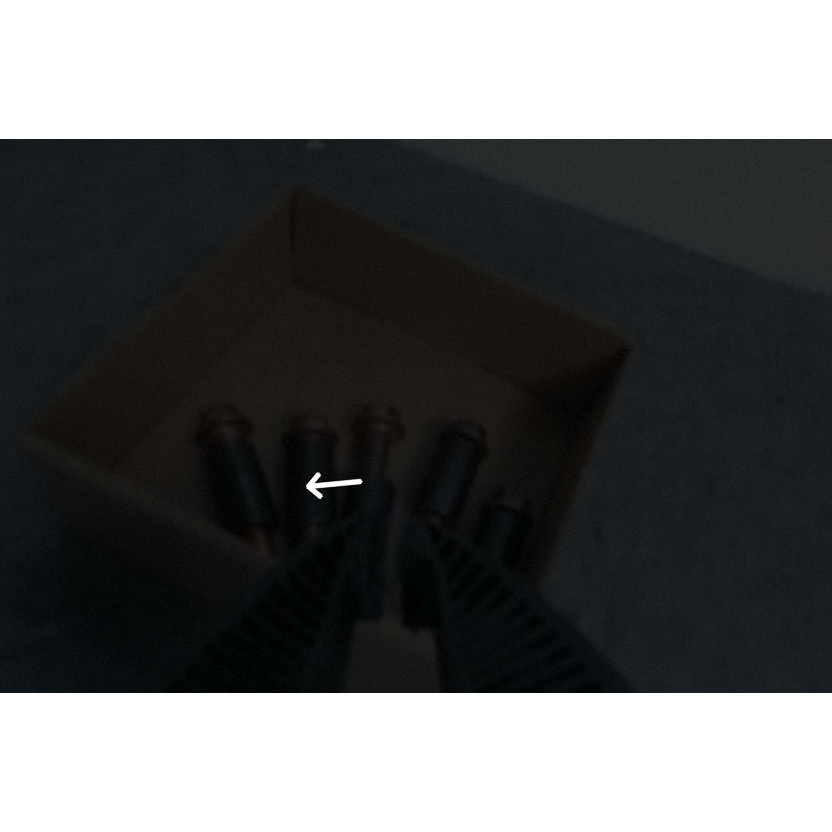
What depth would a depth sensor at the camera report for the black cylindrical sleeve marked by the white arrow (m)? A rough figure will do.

0.24 m

